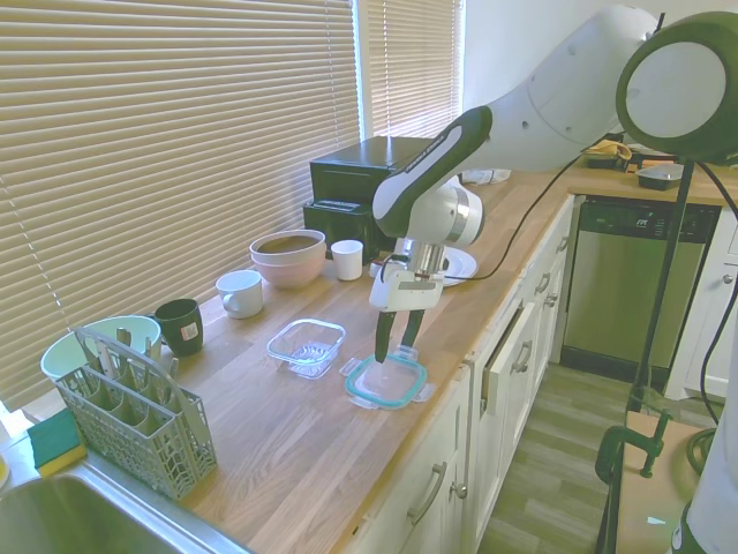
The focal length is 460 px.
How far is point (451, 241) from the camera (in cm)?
71.8
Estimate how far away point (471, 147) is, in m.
0.550
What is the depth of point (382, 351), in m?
0.814
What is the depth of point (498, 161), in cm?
55.2
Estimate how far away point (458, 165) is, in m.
0.577
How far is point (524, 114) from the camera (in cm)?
51.1
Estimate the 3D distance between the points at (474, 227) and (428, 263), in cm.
12.0
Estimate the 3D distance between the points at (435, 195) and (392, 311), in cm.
22.0
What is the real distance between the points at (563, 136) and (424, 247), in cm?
32.9
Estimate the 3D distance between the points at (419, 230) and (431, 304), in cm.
24.2
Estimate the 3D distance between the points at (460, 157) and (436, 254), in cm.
26.0
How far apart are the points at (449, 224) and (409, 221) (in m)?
0.064
